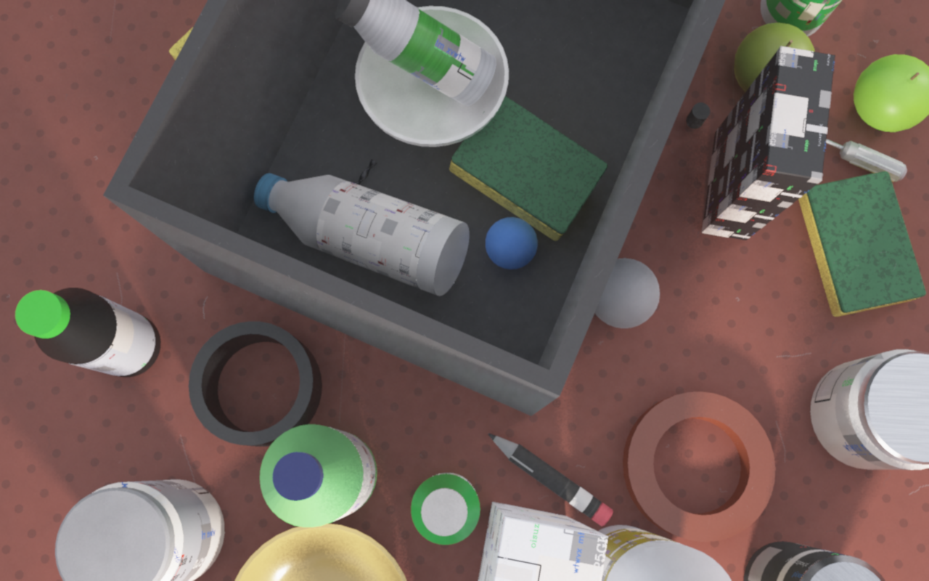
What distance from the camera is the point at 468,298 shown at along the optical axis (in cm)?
75.6

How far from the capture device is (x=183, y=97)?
1.871ft

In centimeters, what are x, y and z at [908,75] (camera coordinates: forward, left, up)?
(73.6, -36.2, 17.5)

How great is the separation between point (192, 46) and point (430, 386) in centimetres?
32.6

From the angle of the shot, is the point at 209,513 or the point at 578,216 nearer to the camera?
the point at 209,513

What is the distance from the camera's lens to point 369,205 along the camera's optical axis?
0.69 m

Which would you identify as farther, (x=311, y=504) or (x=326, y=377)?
(x=326, y=377)

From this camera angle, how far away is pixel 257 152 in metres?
0.73

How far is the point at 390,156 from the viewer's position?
0.78 m

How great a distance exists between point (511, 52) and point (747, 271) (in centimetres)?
28.0

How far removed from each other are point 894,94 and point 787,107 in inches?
7.16

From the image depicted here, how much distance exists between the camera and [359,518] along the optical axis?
2.379 ft

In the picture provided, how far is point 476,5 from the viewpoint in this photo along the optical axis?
0.81 metres

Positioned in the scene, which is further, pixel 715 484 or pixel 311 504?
pixel 715 484

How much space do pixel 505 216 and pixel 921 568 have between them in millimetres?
438

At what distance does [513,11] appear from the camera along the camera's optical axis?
80.6cm

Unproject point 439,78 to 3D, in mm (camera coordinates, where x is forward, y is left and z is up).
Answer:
(692, 19, 162)

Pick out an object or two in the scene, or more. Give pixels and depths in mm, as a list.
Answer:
- screwdriver [870,160]: 767 mm
